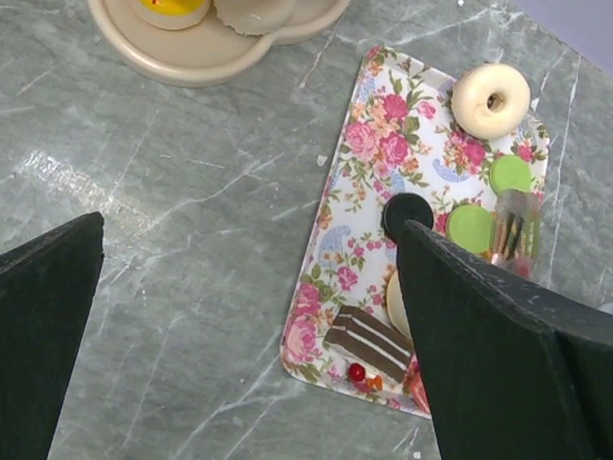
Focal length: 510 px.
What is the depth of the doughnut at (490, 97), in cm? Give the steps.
Physical size ≈ 7.0 cm
Opposite edges: (455, 119), (527, 83)
Apparent size = √((527 − 455)² + (119 − 83)²) = 80 px
Depth = focal length × physical size / apparent size = 510 × 7.0 / 80 = 44.6 cm
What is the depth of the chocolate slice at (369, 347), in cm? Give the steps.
Physical size ≈ 3.3 cm
Opposite edges: (362, 361), (382, 323)
Apparent size = √((382 − 362)² + (361 − 323)²) = 43 px
Depth = focal length × physical size / apparent size = 510 × 3.3 / 43 = 39.1 cm
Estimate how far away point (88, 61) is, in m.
0.396
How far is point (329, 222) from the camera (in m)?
0.428
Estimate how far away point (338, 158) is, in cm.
44.1
